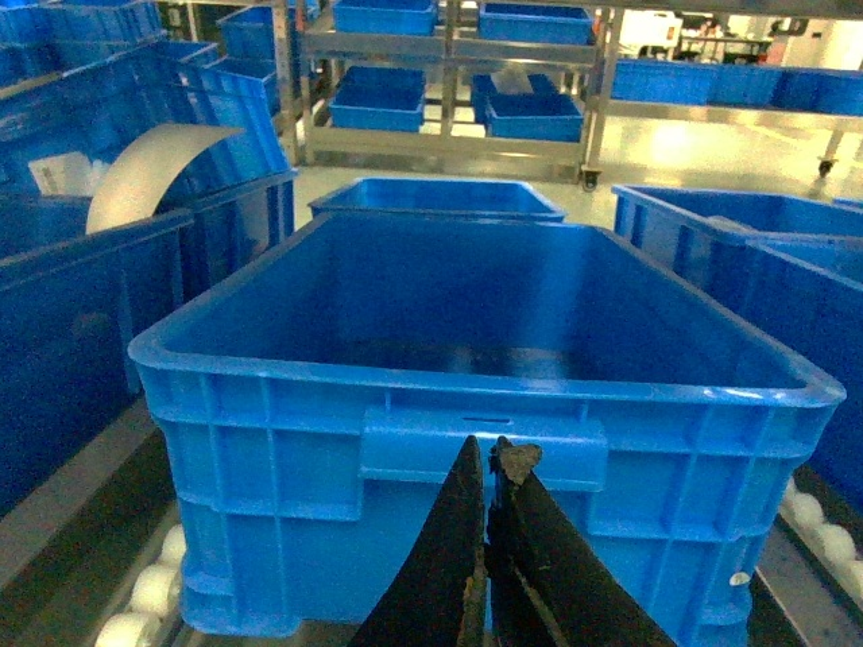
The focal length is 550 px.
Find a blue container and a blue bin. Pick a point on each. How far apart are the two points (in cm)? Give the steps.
Blue container: pixel (456, 198), depth ≈ 102.2 cm
Blue bin: pixel (318, 391), depth ≈ 22.6 cm
Offset across the image ≈ 29.3 cm
Depth offset = 102.2 − 22.6 = 79.6 cm
Total distance = √(offset across the image² + depth offset²) = √(29.3² + 79.6²) = 84.8 cm
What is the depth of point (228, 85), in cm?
79.6
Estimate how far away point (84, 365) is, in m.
0.435
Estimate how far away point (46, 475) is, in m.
0.399
